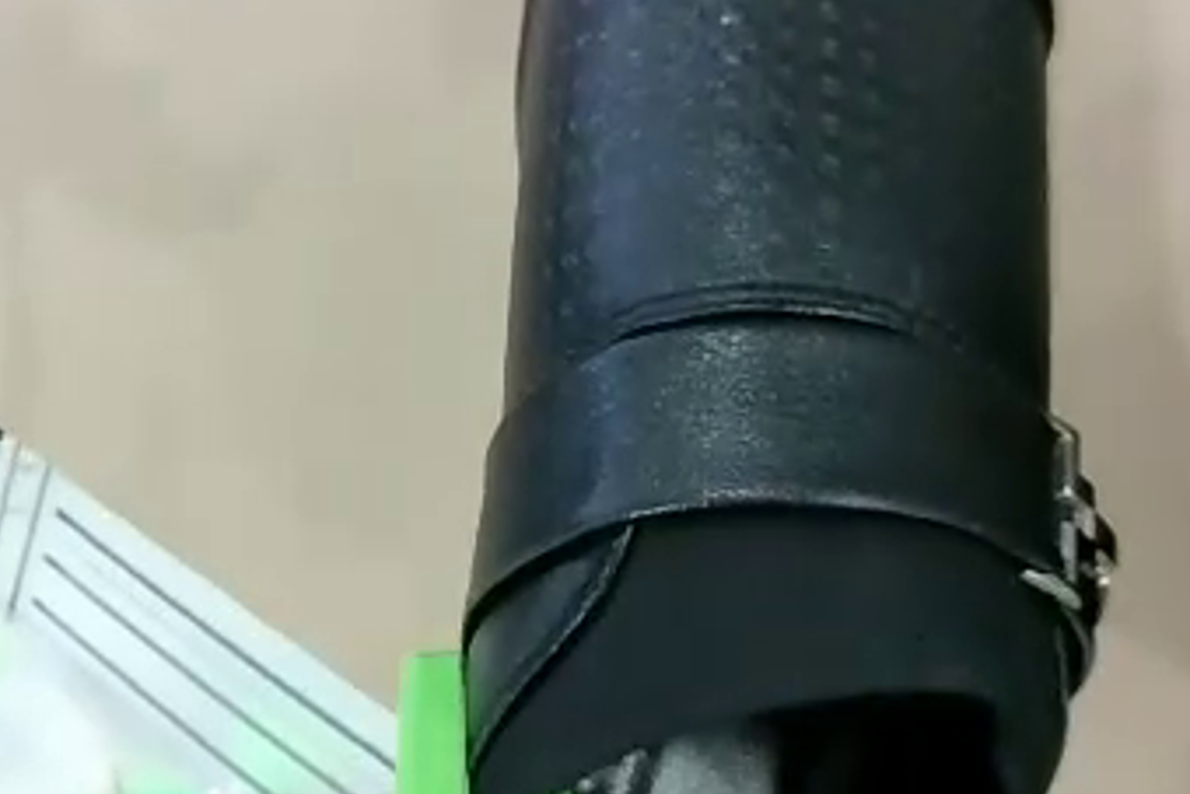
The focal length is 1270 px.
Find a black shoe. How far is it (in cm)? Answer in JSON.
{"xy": [789, 526], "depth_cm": 11.4}
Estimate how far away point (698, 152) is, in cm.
13.5
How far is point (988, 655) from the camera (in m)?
0.11
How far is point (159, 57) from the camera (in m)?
0.46
